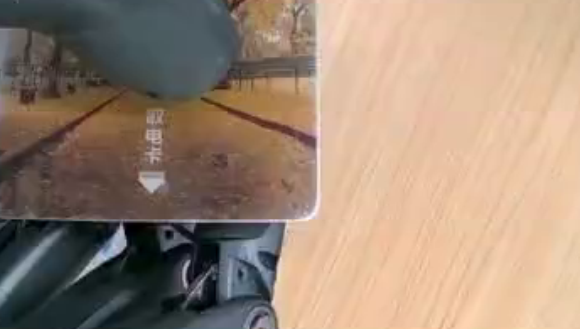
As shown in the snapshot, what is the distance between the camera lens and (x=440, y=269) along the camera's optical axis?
305 mm

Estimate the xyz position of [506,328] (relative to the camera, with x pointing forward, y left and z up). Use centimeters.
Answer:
(32.5, -9.2, -7.1)

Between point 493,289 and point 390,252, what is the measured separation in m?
0.057

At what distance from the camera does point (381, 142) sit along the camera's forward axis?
285mm

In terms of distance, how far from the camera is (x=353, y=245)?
0.929 ft

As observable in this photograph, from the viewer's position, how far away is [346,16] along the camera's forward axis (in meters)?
0.267

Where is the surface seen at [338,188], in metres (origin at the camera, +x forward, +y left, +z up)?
(0.276, -0.017, -0.009)

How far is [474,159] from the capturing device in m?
0.308

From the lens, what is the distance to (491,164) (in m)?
0.313

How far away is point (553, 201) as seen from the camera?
1.085ft

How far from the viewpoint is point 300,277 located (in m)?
0.272

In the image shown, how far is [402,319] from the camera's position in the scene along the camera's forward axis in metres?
0.298

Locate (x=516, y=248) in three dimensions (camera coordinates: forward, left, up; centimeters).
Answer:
(32.3, -9.6, -3.6)
